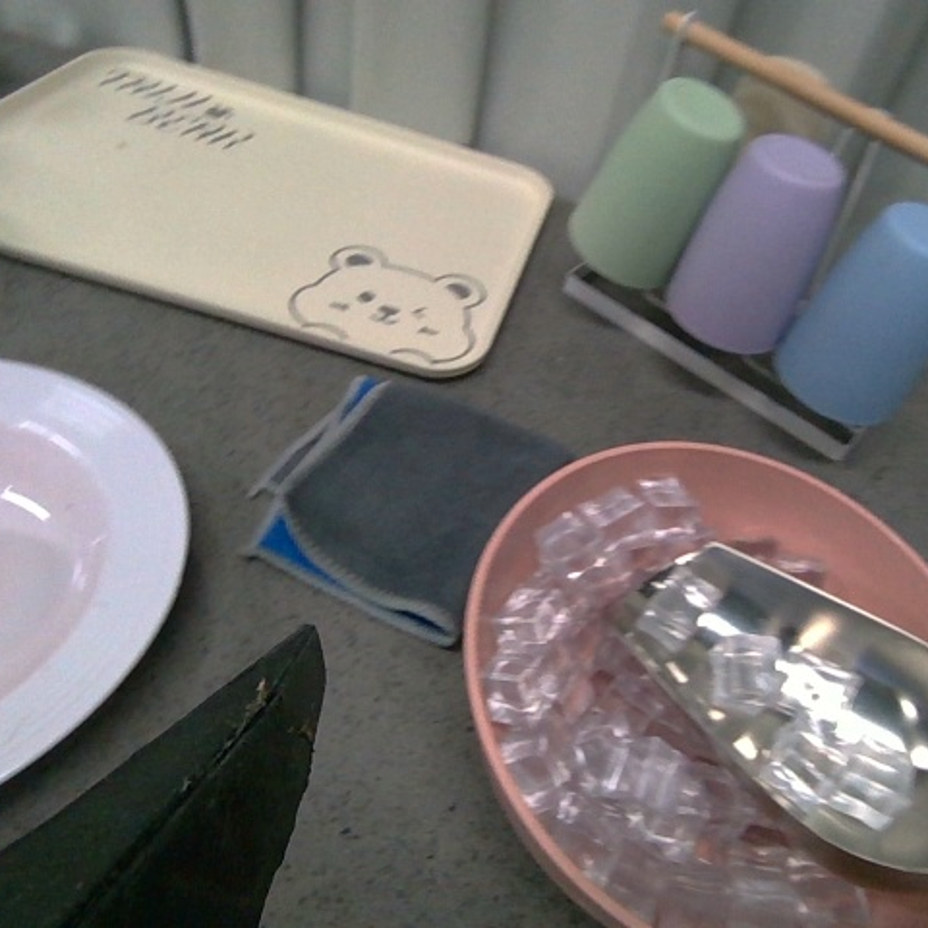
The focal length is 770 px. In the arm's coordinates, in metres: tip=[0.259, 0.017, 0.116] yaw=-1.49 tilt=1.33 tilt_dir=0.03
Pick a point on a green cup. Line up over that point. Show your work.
Green cup: at (650, 192)
Spot straight below the gripper: below the image
Gap right in the image ~ 0.060 m
Gap up in the image ~ 0.373 m
Image right, in the arm's axes = (cos(yaw), sin(yaw)) = (cos(-1.49), sin(-1.49)) = (0.081, -0.997)
Image up, in the arm's axes = (-sin(yaw), cos(yaw)) = (0.997, 0.081)
Move = gap right * image right + gap up * image up = 0.060 * (0.081, -0.997) + 0.373 * (0.997, 0.081) = (0.377, -0.030) m
Goal = tip + move = (0.259, 0.017) + (0.377, -0.030) = (0.636, -0.013) m
Length of the move = sqrt(0.377**2 + (-0.030)**2) = 0.378 m
Already lined up (within 0.02 m)? 0.378 >= 0.02, so no
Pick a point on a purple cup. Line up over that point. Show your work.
Purple cup: at (753, 252)
Spot straight below the gripper: below the image
Gap right in the image ~ 0.116 m
Gap up in the image ~ 0.330 m
Image right, in the arm's axes = (cos(yaw), sin(yaw)) = (cos(-1.49), sin(-1.49)) = (0.081, -0.997)
Image up, in the arm's axes = (-sin(yaw), cos(yaw)) = (0.997, 0.081)
Move = gap right * image right + gap up * image up = 0.116 * (0.081, -0.997) + 0.330 * (0.997, 0.081) = (0.338, -0.089) m
Goal = tip + move = (0.259, 0.017) + (0.338, -0.089) = (0.597, -0.072) m
Length of the move = sqrt(0.338**2 + (-0.089)**2) = 0.350 m
Already lined up (within 0.02 m)? 0.350 >= 0.02, so no
